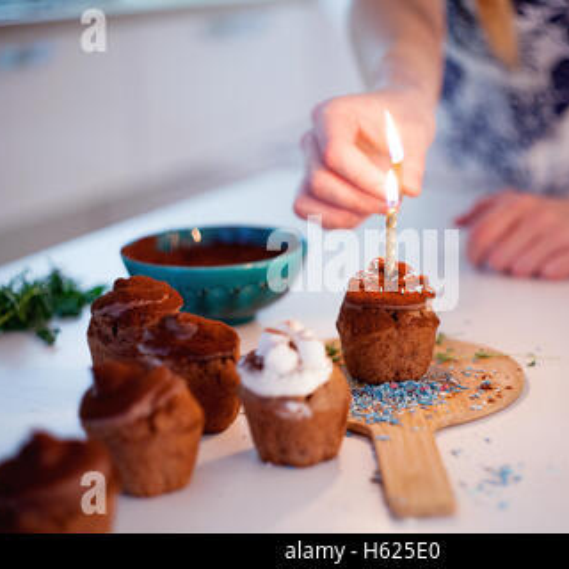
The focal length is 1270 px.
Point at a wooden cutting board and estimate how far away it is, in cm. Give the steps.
Position in the image: (422, 424)
Endpoints: (384, 493), (488, 347)
Apparent size = sqrt((488 - 384)^2 + (493 - 347)^2) = 179 px
Physical size: about 10.4 cm
Depth = focal length * physical size / apparent size = 1270 * 10.4 / 179 = 73.8 cm
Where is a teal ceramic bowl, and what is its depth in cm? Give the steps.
Position in the image: (224, 280)
Endpoints: (127, 269), (297, 271)
Apparent size = sqrt((297 - 127)^2 + (271 - 269)^2) = 170 px
Physical size: about 11.6 cm
Depth = focal length * physical size / apparent size = 1270 * 11.6 / 170 = 86.7 cm
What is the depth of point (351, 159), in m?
0.888
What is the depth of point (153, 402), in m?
0.669
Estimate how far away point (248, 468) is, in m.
0.708
